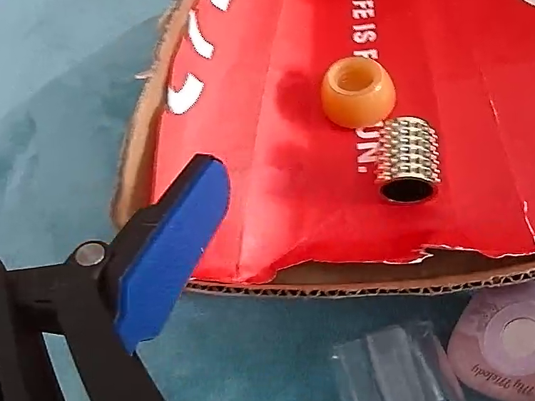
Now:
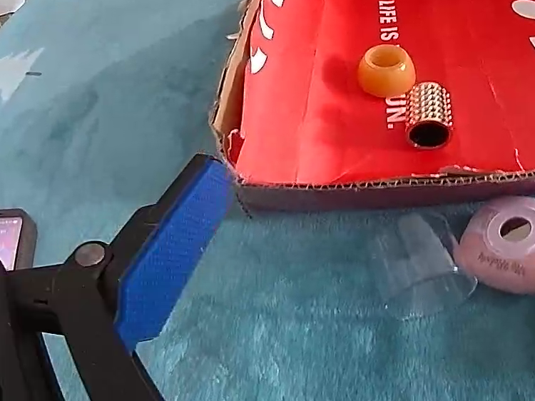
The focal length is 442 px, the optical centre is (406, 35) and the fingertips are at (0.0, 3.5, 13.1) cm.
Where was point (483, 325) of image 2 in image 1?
out of view
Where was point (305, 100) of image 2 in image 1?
[252, 138]
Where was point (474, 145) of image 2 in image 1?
[469, 198]
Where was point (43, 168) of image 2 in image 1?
out of view
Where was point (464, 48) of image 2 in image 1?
[458, 50]
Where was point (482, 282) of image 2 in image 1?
[476, 392]
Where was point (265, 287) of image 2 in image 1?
[215, 384]
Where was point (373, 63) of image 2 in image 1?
[338, 86]
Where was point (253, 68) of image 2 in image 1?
[179, 108]
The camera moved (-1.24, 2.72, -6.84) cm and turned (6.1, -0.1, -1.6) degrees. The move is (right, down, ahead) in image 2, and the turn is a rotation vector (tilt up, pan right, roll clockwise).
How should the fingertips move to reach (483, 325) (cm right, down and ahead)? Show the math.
In image 1: out of view, so can't triangulate
Estimated depth ~ 15.9 cm
Right of the camera ~ 3.3 cm
Down from the camera ~ 12.5 cm
Offset = (right, down, depth) - fingertips = (3.3, 12.5, 15.9) - (0.0, 3.5, 13.1) = (3.3, 9.0, 2.8) cm
Would closing now pinch that exact spot? no
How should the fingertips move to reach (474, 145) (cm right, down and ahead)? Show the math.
In image 1: (469, 198)
Lens distortion: small
Corrected for the turn = (469, 198) rotated by (-6.1, 0.1, 1.6) degrees = (467, 256)
Shift in y = 256 - 145 = 111 px
Pixels from centre = 256 - 35 = 221 px
Depth = (focal length * move down - pixels from centre * move ahead) / shift = (442 * 2.72 - 221 * (-6.84)) / 111 = (1202.24 - (-1511.64)) / 111 = 2713.88 / 111 = 24.4 cm
Right of the camera ~ 3.9 cm
Down from the camera ~ 6.3 cm
Offset = (right, down, depth) - fingertips = (3.9, 6.3, 24.4) - (0.0, 3.5, 13.1) = (3.9, 2.8, 11.3) cm
Would closing now pinch that exact spot? no
